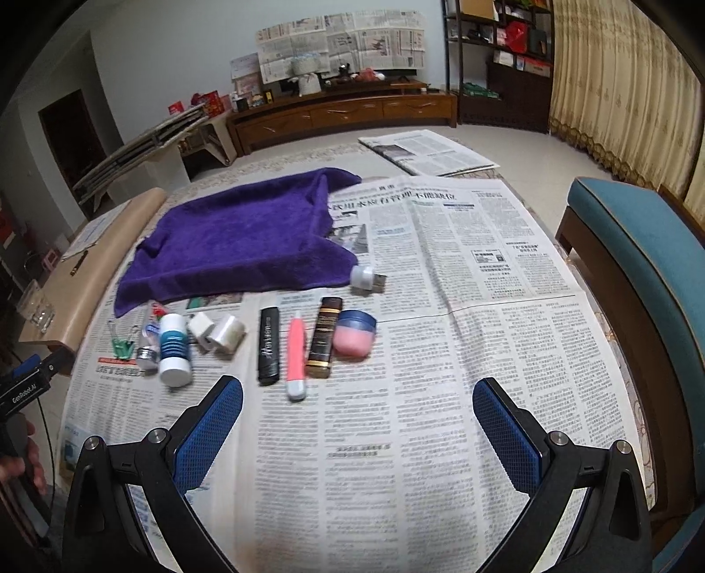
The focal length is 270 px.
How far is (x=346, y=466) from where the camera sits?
177 millimetres

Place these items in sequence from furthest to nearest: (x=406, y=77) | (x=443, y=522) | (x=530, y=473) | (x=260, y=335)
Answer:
(x=406, y=77) > (x=260, y=335) > (x=443, y=522) > (x=530, y=473)

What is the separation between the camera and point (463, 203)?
0.36m

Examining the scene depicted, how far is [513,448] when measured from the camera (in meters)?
0.07

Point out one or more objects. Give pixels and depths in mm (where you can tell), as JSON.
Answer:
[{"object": "pink tube", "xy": [296, 352], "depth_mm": 232}, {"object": "brown tube", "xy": [324, 337], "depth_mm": 240}, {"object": "black tube", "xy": [269, 344], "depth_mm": 241}, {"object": "blue cushioned chair", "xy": [648, 273]}, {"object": "pink jar", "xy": [354, 337], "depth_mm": 228}, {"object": "green binder clip", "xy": [120, 346]}]

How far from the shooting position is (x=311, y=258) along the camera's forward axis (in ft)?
0.92

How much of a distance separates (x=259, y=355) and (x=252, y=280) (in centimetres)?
9.5

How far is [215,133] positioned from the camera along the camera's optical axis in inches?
63.41

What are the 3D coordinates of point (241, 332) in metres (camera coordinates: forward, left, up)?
(0.252, 0.115, -0.031)

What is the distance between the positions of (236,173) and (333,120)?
161.8 cm

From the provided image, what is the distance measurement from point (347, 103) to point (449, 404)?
7.066 feet

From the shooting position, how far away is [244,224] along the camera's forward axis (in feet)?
1.27

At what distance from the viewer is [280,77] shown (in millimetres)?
1507

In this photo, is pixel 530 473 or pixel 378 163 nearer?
pixel 530 473

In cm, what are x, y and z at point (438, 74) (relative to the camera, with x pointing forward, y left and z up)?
(171.1, -72.3, 202.5)

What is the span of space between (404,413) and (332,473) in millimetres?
73

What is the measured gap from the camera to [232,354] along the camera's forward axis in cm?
25.0

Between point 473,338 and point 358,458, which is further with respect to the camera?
point 473,338
